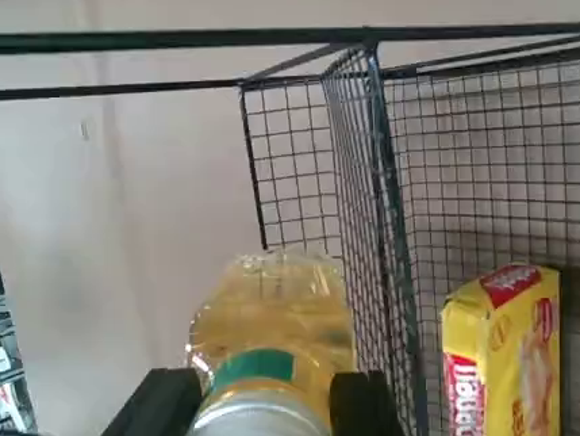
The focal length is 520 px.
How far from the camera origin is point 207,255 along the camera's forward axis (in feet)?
2.17

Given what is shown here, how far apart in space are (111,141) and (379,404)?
0.73 m

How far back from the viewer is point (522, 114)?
349 millimetres

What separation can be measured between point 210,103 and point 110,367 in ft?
2.02

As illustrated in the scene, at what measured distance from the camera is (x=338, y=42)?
0.15 metres

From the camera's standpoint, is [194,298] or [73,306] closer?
[194,298]

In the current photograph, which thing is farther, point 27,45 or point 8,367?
point 8,367

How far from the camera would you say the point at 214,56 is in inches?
22.37

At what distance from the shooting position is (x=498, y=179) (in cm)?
37.0

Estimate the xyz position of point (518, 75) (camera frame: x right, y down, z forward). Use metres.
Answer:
(0.153, -0.095, 0.346)

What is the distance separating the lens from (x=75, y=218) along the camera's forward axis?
0.94 meters

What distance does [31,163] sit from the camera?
1037 millimetres

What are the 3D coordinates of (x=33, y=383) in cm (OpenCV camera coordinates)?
(-68.9, 44.5, 140.2)

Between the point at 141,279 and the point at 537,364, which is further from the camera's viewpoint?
the point at 141,279

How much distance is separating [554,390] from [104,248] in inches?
28.52

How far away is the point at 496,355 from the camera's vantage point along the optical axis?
302 mm

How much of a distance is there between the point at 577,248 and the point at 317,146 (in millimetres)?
237

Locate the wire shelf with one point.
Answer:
(514, 210)

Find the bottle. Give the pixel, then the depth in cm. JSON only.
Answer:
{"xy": [264, 400], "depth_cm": 11.5}
